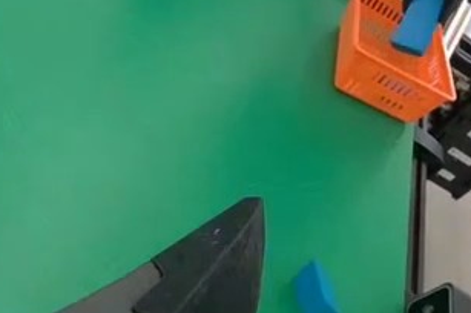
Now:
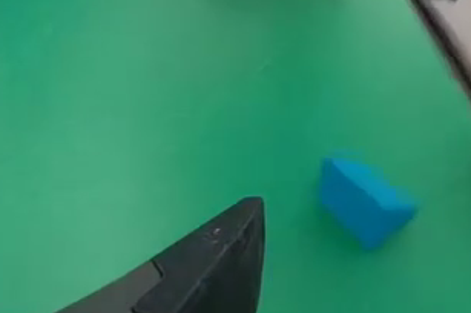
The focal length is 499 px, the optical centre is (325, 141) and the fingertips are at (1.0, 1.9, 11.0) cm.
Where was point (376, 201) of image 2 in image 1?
[323, 295]
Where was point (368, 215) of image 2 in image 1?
[314, 302]
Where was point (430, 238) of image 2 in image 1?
out of view
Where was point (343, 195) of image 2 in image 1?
[307, 281]
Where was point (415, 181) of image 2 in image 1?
[348, 299]
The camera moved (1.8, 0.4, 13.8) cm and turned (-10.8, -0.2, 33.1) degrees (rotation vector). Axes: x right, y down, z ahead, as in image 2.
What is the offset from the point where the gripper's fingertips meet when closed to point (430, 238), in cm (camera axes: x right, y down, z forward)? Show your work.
Same point in image 1: out of view, so can't triangulate
Depth ≈ 19.4 cm
Right of the camera = (x − centre x) × depth ÷ focal length = (430 − 325) × 19.4 ÷ 499 = 4.1 cm
Down from the camera = (y − centre y) × depth ÷ focal length = (238 − 141) × 19.4 ÷ 499 = 3.8 cm
Offset = (right, down, depth) − fingertips = (4.1, 3.8, 19.4) − (1.0, 1.9, 11.0) = (3.1, 1.9, 8.4) cm
Would the fingertips close on that exact spot? no
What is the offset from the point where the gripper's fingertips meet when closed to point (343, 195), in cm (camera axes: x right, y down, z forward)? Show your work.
Same point in image 1: (307, 281)
Lens distortion: small, but the shift is too small to rely on once the turn is undone
Depth ≈ 18.8 cm
Right of the camera = (x − centre x) × depth ÷ focal length = (343 − 325) × 18.8 ÷ 499 = 0.7 cm
Down from the camera = (y − centre y) × depth ÷ focal length = (195 − 141) × 18.8 ÷ 499 = 2.0 cm
Offset = (right, down, depth) − fingertips = (0.7, 2.0, 18.8) − (1.0, 1.9, 11.0) = (-0.3, 0.1, 7.8) cm
Would the fingertips close on that exact spot? no
